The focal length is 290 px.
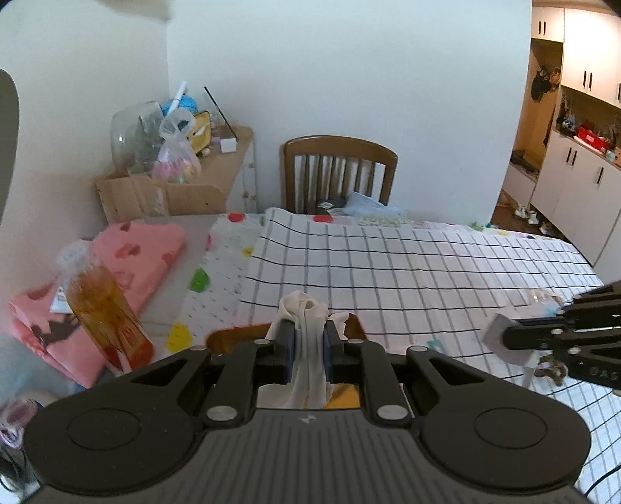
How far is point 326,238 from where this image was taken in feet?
1.879

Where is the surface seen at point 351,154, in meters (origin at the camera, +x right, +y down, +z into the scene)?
(0.173, -0.412, 1.090)

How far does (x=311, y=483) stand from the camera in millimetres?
40

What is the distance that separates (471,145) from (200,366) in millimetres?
1474

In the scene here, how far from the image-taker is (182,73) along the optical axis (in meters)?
0.920

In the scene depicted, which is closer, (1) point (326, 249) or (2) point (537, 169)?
(1) point (326, 249)

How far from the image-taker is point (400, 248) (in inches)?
21.99

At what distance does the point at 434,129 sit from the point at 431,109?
9.6 cm

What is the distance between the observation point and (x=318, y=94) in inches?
40.62

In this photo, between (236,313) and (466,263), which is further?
(466,263)

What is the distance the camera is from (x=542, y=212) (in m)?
2.065

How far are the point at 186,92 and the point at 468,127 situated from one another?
4.104 feet

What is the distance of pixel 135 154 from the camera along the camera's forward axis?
573mm

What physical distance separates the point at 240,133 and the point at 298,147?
0.801ft

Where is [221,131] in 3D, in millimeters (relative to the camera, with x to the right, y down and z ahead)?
(-328, -485, 1000)

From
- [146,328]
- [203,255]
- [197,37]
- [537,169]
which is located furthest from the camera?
[537,169]

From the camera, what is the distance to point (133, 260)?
0.473 metres

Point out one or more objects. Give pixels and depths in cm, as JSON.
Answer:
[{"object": "checked table", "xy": [388, 271], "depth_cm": 50.3}]
